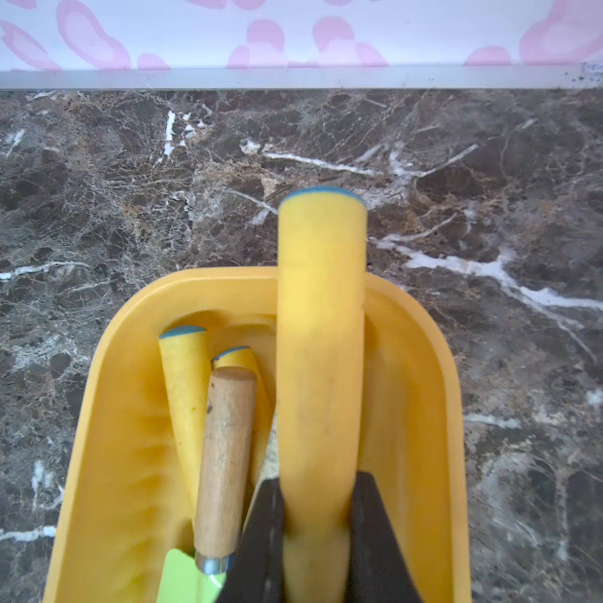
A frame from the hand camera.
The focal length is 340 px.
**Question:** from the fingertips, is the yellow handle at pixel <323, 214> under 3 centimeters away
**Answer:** Nope.

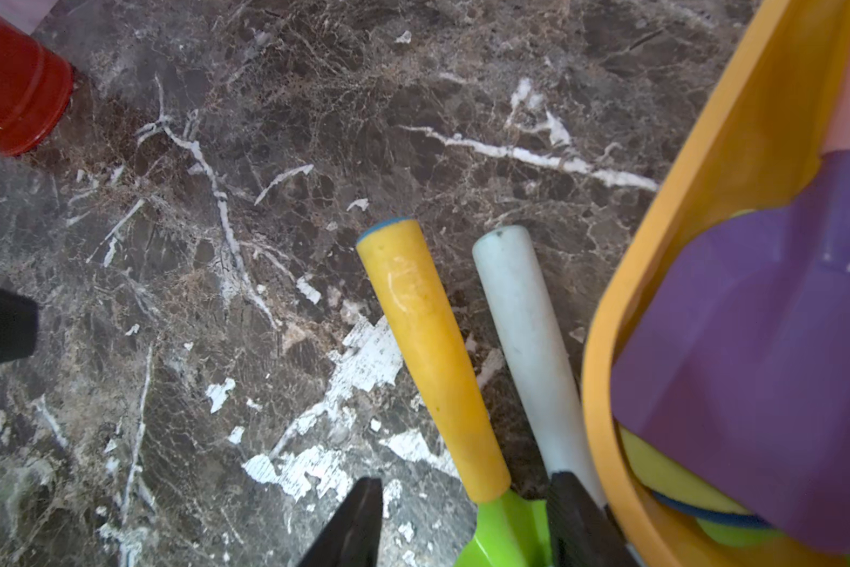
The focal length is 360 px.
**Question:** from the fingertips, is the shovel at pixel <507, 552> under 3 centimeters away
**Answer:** Nope.

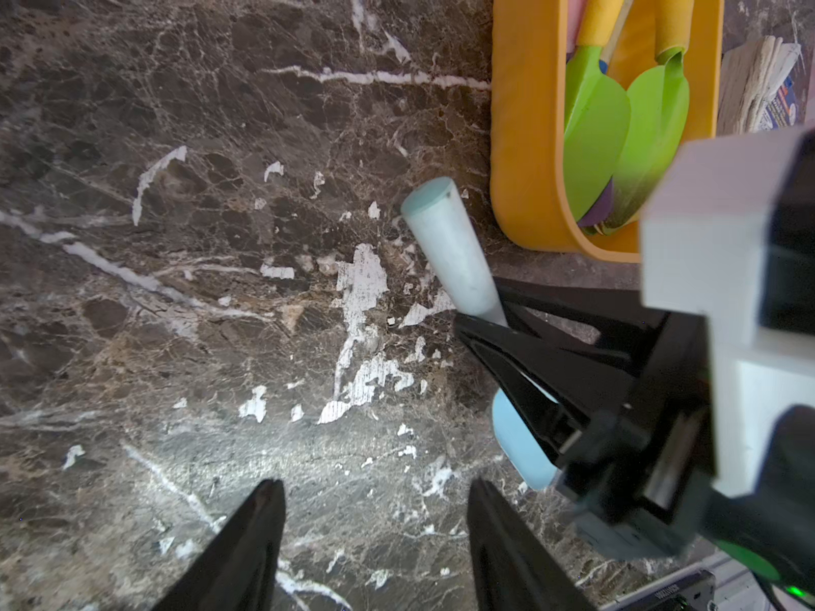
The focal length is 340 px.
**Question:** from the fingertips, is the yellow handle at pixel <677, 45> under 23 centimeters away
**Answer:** Nope.

